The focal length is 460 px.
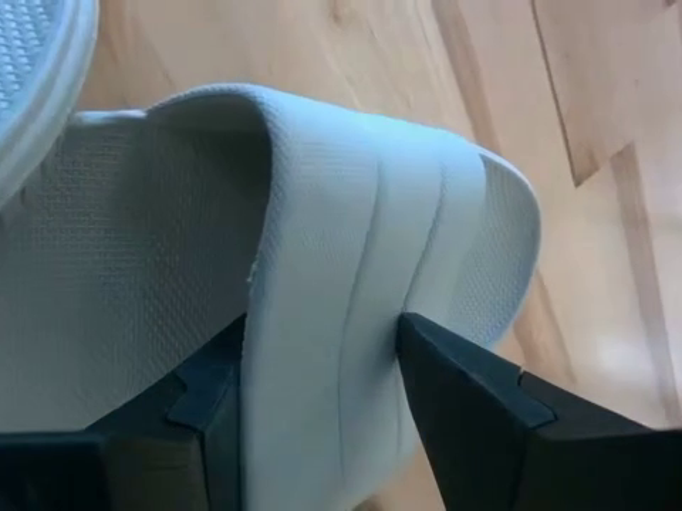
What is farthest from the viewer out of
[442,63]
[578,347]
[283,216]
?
[578,347]

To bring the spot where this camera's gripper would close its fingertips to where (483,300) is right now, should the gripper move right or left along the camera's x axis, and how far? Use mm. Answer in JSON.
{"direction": "right", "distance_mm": 42}

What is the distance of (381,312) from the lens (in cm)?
10.2

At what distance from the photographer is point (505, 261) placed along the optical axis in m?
0.146

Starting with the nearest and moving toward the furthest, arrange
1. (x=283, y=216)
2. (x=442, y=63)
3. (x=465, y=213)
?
(x=283, y=216)
(x=465, y=213)
(x=442, y=63)

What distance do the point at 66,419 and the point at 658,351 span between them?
0.300 meters

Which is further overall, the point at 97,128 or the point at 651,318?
the point at 651,318

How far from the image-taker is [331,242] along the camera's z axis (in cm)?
8.5

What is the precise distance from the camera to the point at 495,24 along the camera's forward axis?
16.7cm

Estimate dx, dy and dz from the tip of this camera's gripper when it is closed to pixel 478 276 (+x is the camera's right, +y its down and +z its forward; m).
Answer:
(0.040, -0.012, 0.031)

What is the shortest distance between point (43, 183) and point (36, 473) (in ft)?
0.262

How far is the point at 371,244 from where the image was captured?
3.68 inches

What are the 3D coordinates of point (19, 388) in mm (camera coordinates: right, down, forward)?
(-74, 31, 99)

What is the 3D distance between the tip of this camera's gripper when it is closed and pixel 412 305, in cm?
1.8

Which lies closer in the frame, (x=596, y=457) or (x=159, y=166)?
(x=596, y=457)

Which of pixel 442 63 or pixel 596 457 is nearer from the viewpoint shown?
pixel 596 457

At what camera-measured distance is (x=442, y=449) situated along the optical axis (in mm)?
87

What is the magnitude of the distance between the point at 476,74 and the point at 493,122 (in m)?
0.019

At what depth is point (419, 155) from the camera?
0.103 metres

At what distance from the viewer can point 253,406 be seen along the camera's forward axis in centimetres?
8.3

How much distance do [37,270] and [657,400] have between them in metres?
0.329

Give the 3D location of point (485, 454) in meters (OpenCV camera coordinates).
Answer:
(0.022, 0.030, 0.072)

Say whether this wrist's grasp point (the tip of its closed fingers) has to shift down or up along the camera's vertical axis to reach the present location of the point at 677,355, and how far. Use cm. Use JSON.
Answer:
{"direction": "down", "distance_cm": 4.1}

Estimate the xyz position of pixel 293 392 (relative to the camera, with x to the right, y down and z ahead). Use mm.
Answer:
(-10, 27, 91)

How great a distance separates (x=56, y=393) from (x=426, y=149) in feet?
0.340

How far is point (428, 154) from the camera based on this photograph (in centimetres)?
10.6

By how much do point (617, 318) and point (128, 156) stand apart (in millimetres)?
246
